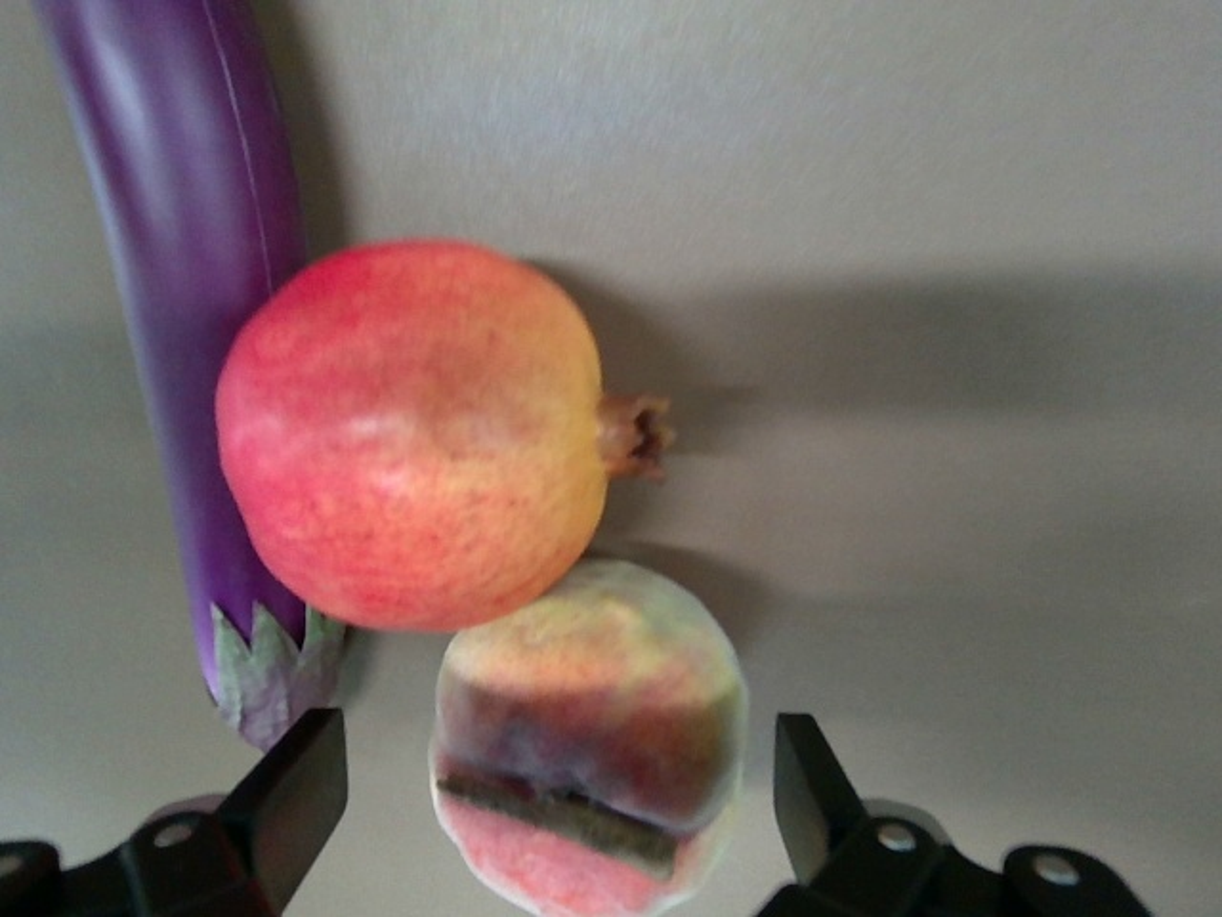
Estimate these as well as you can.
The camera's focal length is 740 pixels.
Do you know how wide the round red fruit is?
About 76 mm
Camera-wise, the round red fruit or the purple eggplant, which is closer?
The round red fruit
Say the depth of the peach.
About 146 mm
